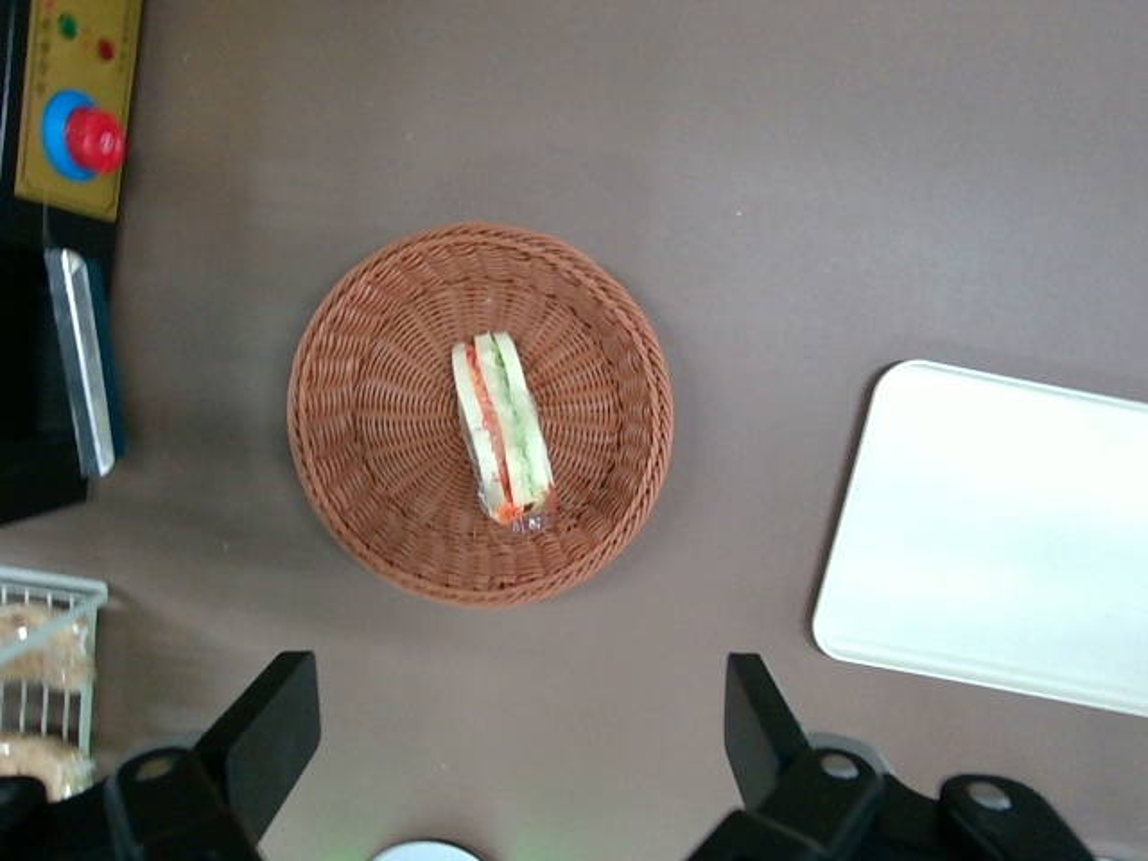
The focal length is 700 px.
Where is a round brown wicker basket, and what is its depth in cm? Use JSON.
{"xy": [368, 366], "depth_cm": 56.5}
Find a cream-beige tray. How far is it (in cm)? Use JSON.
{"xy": [1005, 539], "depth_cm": 59.1}
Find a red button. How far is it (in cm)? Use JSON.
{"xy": [85, 135], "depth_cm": 49.1}
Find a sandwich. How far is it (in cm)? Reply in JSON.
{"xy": [501, 433], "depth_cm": 49.3}
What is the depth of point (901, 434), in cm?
57.7
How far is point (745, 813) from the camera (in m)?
0.088
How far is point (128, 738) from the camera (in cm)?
63.2
